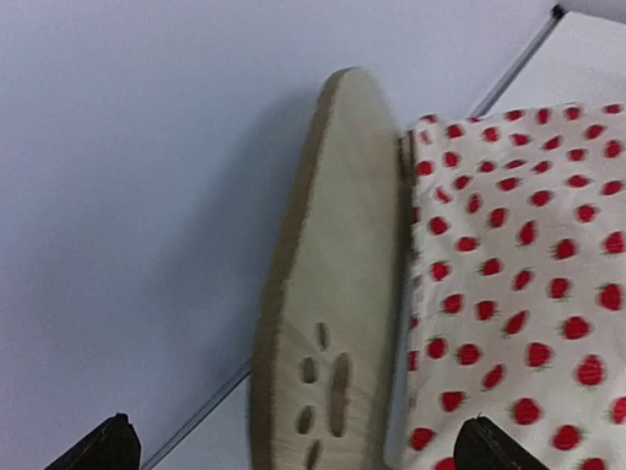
Query: Find the distance between the surface at (201,317) and the camera. Tell me briefly.
Result: The depth is 17.3 inches.
Query: Check whether the distance from the camera to the surface at (514,57) is below 10 inches. True or false?
Result: False
Query: Is the distance from the camera to the surface at (130,200) smaller than the distance from the camera to the surface at (48,26)? True or false?
Result: False
